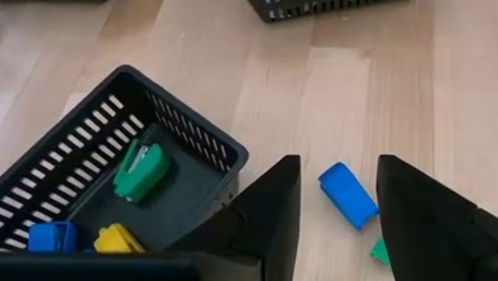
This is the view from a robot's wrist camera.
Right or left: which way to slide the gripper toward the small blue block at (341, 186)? right
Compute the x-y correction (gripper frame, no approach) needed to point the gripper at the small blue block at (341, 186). right 15 mm; down 77 mm
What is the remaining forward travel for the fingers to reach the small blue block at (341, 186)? 118 mm
